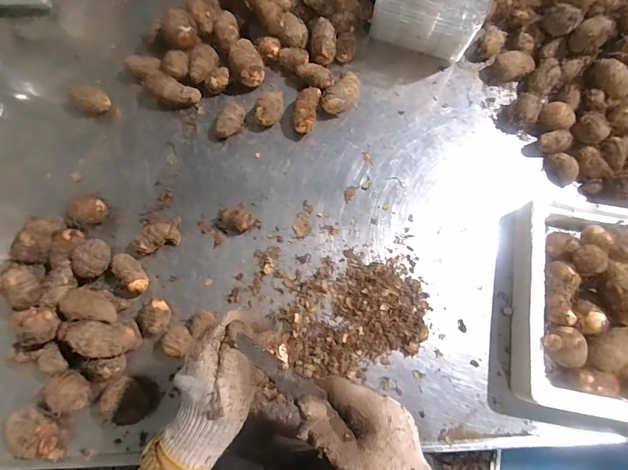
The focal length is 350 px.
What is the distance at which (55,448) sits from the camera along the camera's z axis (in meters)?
0.48

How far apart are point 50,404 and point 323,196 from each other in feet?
1.55

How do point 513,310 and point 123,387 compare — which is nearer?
point 123,387

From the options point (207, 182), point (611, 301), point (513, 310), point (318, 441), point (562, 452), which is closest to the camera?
point (318, 441)

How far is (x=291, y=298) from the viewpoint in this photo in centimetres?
53.7

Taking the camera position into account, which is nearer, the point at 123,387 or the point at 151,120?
the point at 123,387

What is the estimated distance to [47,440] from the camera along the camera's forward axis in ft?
1.51

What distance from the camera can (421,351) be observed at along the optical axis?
0.52 m

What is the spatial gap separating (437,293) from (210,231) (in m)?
0.37

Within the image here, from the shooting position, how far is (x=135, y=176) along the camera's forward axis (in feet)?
1.93

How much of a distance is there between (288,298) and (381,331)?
0.15 metres

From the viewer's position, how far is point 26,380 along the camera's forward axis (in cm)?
49.8

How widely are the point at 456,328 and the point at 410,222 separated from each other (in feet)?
0.58

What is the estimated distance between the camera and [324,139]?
0.60 metres

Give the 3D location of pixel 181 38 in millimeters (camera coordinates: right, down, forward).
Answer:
(-219, -325, 581)

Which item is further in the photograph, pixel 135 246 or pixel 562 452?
pixel 562 452

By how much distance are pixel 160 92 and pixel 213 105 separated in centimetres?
8.8

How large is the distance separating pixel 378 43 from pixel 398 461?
656mm

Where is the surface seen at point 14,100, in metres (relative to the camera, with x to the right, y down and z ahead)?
(-0.545, -0.245, 0.640)

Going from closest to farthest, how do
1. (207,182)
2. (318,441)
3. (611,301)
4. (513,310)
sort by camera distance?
(318,441), (611,301), (513,310), (207,182)

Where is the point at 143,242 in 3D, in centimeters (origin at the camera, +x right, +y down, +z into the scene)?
(-25.5, 1.1, 52.5)

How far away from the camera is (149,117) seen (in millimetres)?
615

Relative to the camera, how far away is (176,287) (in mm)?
546
